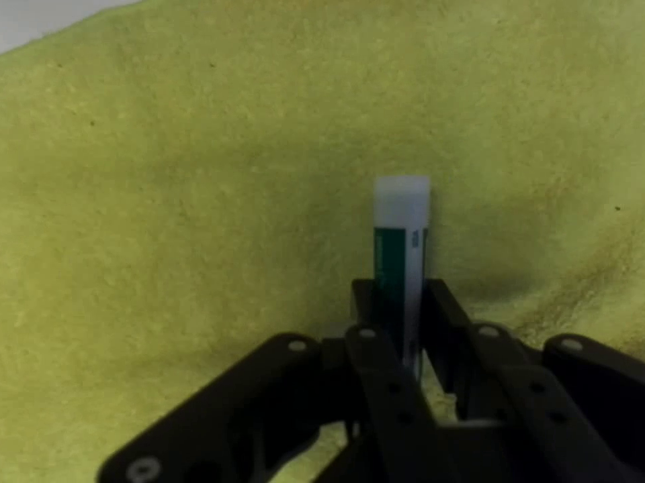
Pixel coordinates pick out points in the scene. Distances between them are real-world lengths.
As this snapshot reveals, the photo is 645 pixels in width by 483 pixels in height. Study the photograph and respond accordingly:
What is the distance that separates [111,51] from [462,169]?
14.1cm

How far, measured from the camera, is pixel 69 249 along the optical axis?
192 mm

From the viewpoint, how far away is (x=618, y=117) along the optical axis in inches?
7.31

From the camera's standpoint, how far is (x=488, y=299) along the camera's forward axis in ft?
0.622

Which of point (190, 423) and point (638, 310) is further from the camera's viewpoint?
point (638, 310)

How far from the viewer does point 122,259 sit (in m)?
0.191

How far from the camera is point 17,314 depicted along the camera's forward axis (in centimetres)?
19.5

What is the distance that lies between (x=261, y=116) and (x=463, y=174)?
0.079 metres

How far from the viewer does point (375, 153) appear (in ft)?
0.610

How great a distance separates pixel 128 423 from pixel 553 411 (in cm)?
16.4

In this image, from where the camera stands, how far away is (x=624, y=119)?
0.609 ft

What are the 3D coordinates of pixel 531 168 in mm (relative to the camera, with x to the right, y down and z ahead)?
(78, -27, 187)

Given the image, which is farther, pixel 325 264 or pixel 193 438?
pixel 325 264

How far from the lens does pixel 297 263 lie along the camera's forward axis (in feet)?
0.619

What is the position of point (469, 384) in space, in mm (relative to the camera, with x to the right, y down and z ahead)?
(38, 37, 128)

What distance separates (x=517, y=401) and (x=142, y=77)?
16.9 centimetres

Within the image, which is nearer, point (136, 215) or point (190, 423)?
point (190, 423)

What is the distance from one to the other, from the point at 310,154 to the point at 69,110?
9.6 centimetres

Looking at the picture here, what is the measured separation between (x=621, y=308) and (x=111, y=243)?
7.76 inches

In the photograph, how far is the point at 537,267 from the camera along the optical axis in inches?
7.44

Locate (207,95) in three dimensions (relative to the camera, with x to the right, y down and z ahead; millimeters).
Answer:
(-44, -56, 187)
